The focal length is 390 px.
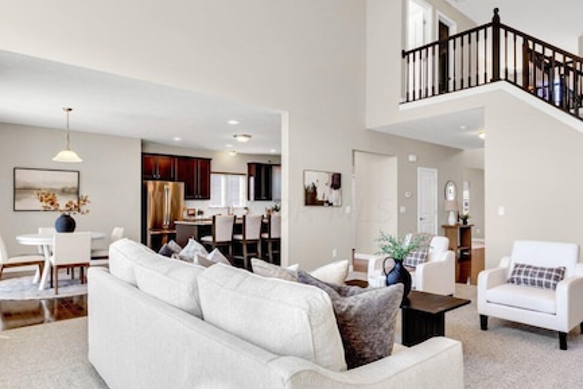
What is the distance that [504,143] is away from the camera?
543 cm

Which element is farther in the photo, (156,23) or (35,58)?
(156,23)

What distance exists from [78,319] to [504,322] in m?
4.35

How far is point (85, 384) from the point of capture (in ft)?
8.54

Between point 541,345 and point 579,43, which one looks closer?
point 541,345

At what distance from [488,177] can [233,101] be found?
12.4ft

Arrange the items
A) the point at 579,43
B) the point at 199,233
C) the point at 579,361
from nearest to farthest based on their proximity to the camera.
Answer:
the point at 579,361 → the point at 199,233 → the point at 579,43

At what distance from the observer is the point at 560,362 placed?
2893mm

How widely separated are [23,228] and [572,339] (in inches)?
329

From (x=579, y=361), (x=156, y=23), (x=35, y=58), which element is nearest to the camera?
(x=579, y=361)

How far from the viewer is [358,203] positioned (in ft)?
28.8

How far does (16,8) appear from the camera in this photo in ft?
12.5

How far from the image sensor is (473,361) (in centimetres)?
293

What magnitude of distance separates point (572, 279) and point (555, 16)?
7.42 m

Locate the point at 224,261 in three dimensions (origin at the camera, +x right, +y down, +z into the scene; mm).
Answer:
(-455, 464, 2696)

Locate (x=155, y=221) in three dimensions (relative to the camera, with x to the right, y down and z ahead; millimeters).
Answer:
(-3012, 613, 8888)

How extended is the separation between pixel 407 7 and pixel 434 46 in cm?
92

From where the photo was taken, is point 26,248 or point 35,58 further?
point 26,248

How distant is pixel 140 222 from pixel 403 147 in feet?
19.2

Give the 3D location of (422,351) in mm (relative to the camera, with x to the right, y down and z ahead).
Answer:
(524, 631, 1532)

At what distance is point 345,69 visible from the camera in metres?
6.88

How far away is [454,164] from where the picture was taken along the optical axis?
967cm

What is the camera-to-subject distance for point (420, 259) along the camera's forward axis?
4.69 meters
